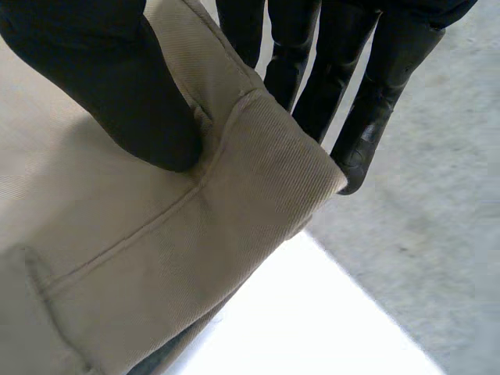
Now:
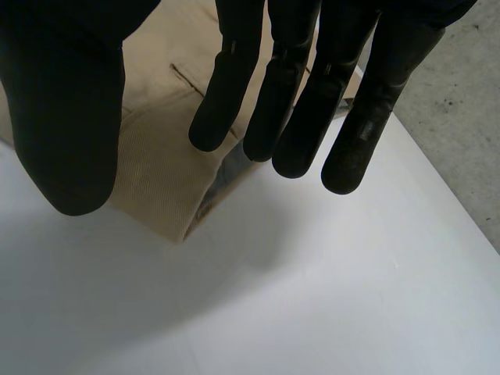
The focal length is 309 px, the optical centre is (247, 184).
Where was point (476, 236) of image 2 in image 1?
[361, 297]
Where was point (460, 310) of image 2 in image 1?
out of view
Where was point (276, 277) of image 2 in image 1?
out of view
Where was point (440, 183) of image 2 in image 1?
[325, 255]
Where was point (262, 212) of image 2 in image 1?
out of view
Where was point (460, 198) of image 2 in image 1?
[343, 259]
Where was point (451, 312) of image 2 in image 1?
out of view
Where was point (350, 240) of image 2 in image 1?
out of view
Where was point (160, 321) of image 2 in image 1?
out of view
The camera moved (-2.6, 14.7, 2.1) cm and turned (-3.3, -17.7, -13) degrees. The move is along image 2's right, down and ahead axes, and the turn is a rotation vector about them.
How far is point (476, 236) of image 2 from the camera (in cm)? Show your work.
Match in image 1: (361, 297)
Lens distortion: small
Corrected for the turn = (361, 297) rotated by (3.3, 17.7, 13) degrees = (449, 332)
Parallax in y = 332 - 236 = 96 px
Pixels from centre = 332 - 184 = 148 px
Depth = (focal length × move down - pixels from centre × move ahead) / parallax = (309 × 14.7 - 148 × 2.1) / 96 = (4542.3 - 310.8) / 96 = 4231.5 / 96 = 44.1 cm
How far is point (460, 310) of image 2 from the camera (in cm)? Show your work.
Match in image 1: out of view, so can't triangulate
Depth by eye ≈ 25.3 cm
